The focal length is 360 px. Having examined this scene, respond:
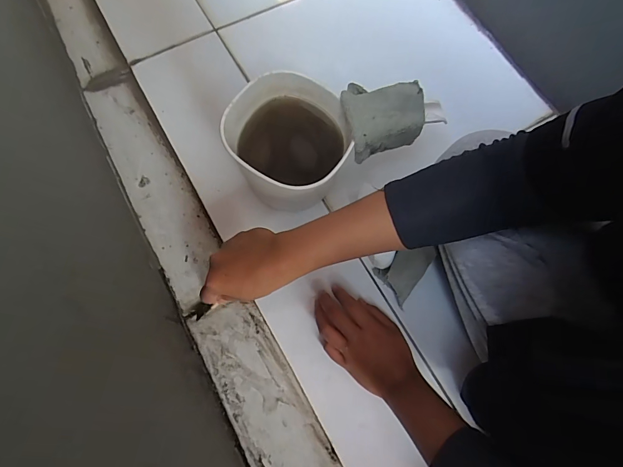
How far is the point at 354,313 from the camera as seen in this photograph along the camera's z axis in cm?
42.4

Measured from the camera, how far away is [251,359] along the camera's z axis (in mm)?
457

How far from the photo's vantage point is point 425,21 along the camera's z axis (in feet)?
2.130

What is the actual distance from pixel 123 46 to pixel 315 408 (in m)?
0.611

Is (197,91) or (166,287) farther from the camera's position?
(197,91)

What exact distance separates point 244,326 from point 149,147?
0.989ft

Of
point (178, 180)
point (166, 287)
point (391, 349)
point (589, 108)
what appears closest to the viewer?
point (589, 108)

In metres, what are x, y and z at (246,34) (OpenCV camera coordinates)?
(-0.109, -0.334, 0.603)

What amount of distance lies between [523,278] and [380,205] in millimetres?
153

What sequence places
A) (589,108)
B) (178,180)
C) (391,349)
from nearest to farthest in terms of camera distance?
(589,108)
(391,349)
(178,180)

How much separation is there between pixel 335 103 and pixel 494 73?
362mm

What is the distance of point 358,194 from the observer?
1.687 feet

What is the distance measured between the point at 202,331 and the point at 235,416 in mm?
110

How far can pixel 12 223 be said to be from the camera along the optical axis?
431 mm

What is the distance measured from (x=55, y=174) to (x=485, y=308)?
0.556 meters

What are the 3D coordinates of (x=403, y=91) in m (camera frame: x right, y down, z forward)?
(0.107, -0.166, 0.421)

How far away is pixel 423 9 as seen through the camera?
64.4 centimetres

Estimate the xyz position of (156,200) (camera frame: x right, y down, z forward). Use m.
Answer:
(-0.221, -0.047, 0.514)

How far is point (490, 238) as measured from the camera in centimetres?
35.0

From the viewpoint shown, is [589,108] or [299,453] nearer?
[589,108]

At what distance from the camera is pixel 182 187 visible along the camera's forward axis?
520 millimetres

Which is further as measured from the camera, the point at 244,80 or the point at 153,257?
the point at 244,80

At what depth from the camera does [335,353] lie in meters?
0.431
